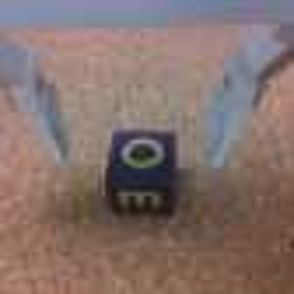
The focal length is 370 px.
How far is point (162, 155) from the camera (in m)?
0.191
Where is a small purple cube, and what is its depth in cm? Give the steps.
Position in the image: (141, 169)
Endpoints: (140, 131), (140, 211)
Span in pixels = 211 - 131 = 80 px
Actual span ≈ 4.4 cm
Depth = focal length · actual span / span in pixels = 370 · 4.4 / 80 = 20.4 cm
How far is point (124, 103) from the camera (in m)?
0.266
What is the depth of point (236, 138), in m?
0.241
